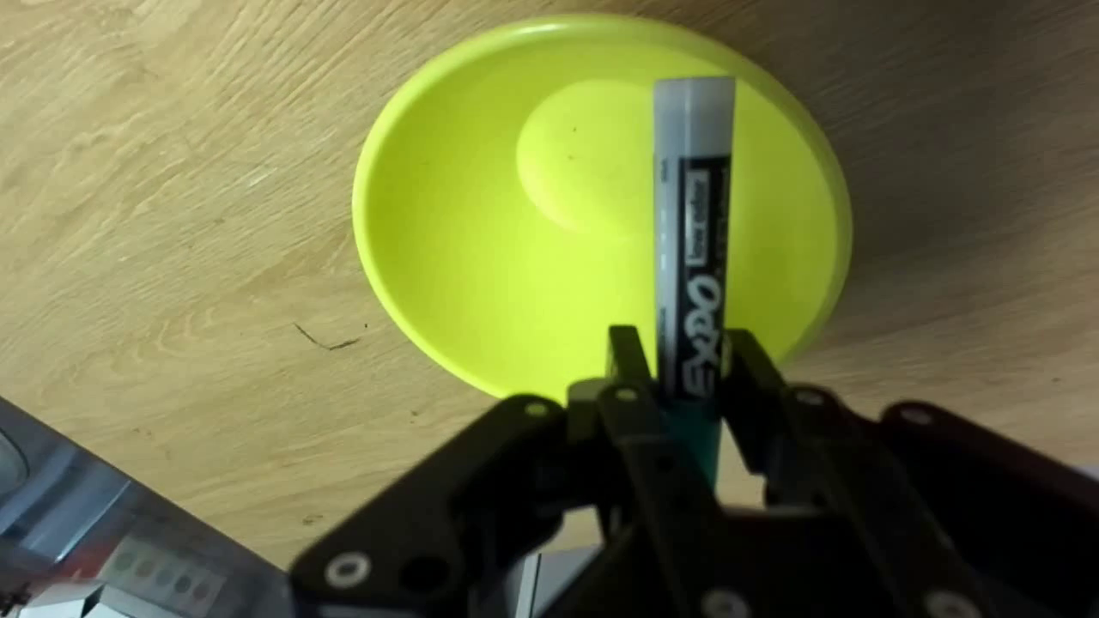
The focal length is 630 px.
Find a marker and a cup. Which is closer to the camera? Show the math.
Marker: pixel (695, 224), depth: about 13.8 cm
Cup: pixel (446, 258), depth: about 27.1 cm
Comparison: 13.8 < 27.1
Closer: marker
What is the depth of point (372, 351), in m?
0.375
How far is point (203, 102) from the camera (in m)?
0.279
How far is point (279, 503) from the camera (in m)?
0.513
